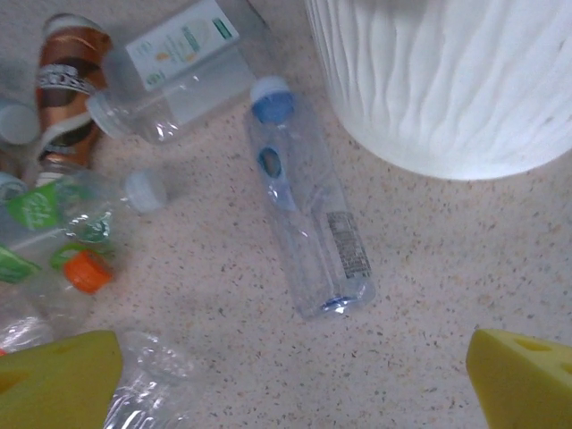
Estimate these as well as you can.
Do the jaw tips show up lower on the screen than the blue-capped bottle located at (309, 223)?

Yes.

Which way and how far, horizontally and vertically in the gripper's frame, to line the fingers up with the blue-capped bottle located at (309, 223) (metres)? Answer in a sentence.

The gripper should go 0.015 m to the right and 0.050 m down.

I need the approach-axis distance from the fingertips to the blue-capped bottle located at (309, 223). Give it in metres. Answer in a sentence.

The axial distance from the jaws to the blue-capped bottle located at (309, 223) is 0.169 m.

